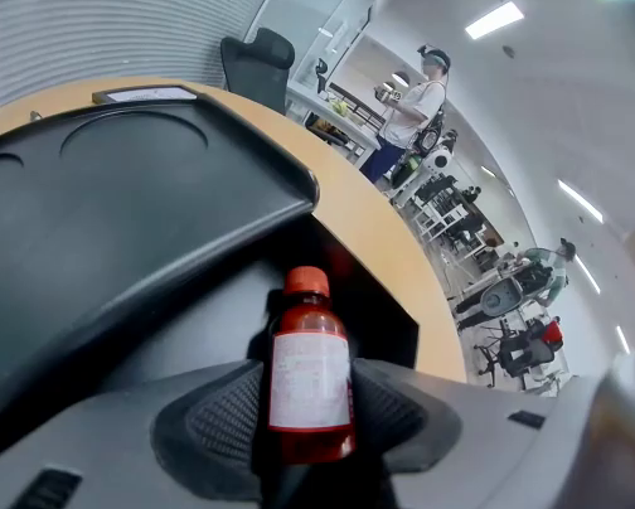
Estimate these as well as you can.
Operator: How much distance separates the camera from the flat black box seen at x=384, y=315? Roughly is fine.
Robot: 138 mm.
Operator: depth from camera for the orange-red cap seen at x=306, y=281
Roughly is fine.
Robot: 99 mm.
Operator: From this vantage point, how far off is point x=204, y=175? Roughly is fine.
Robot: 87 mm.
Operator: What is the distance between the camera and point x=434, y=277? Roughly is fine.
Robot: 363 mm.
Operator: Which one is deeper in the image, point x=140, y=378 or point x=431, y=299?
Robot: Point x=431, y=299.
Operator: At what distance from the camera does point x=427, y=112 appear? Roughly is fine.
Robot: 1130 mm.
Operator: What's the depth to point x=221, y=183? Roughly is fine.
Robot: 90 mm.
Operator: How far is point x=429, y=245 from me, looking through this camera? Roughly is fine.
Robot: 3073 mm.
